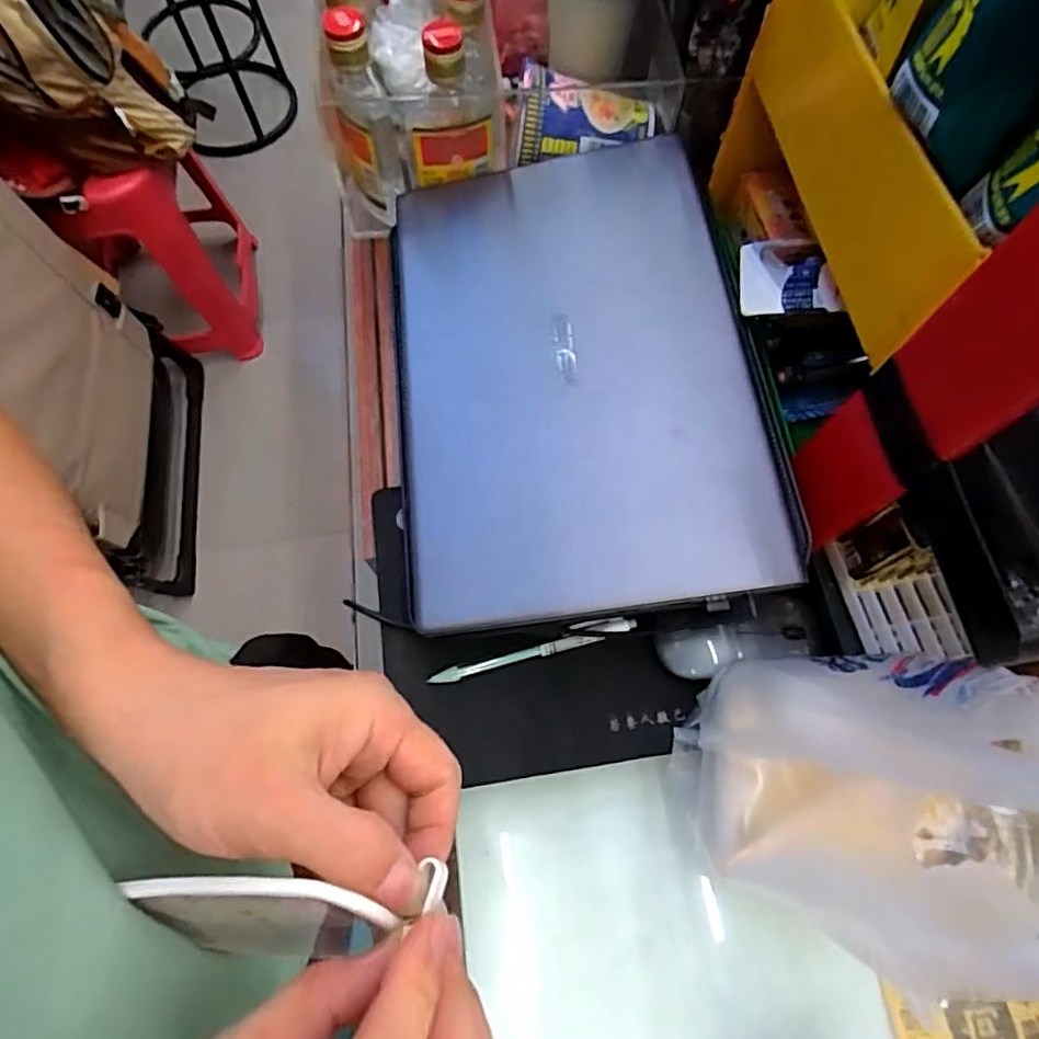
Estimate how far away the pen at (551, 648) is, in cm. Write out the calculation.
Edge pixels: (429, 684), (631, 619)
True size across the view ≈ 13.8 cm
Size in the image = √((631 − 429)² + (684 − 619)²) = 212 px
Focal length ≈ 640 px
Distance = focal length × true size ÷ size in the image = 640 × 13.8 ÷ 212 = 41.7 cm
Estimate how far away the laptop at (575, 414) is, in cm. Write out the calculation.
Edge pixels: (600, 149), (597, 616)
True size across the view ≈ 31.3 cm
Size in the image = √((600 − 597)² + (616 − 149)²) = 467 px
Distance = focal length × true size ÷ size in the image = 640 × 31.3 ÷ 467 = 42.9 cm
